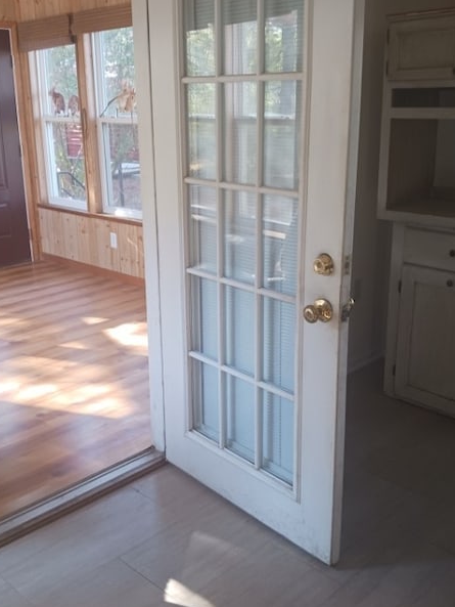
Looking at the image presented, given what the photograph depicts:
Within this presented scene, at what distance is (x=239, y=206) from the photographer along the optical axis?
2112 mm

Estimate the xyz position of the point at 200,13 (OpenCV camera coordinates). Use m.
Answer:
(-0.08, -0.92, 2.05)

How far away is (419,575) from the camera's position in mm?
2109

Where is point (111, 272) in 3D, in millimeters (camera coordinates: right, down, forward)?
(-981, -261, 5505)

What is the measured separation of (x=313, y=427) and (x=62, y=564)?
0.94 meters

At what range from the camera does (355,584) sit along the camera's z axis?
2.06m

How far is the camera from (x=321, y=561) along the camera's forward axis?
2.14 meters

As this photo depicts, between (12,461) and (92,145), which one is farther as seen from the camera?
(92,145)

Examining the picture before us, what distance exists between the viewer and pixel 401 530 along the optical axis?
2312 mm

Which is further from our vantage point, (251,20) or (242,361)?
(242,361)

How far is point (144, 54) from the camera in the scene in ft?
7.33

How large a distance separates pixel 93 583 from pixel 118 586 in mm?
80

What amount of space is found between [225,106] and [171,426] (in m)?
1.28

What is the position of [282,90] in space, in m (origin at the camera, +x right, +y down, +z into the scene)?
(0.16, -0.61, 1.87)

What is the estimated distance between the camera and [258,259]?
2072 mm

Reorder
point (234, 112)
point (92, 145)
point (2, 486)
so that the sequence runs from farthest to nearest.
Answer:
1. point (92, 145)
2. point (2, 486)
3. point (234, 112)

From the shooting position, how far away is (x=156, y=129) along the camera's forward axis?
7.42 feet

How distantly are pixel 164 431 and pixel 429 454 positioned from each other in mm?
1115

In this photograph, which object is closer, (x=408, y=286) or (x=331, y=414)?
(x=331, y=414)

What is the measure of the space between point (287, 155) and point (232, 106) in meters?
0.27

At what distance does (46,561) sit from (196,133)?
4.93 ft

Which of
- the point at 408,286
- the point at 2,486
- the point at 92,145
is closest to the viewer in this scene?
the point at 2,486

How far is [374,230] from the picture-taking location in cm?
349
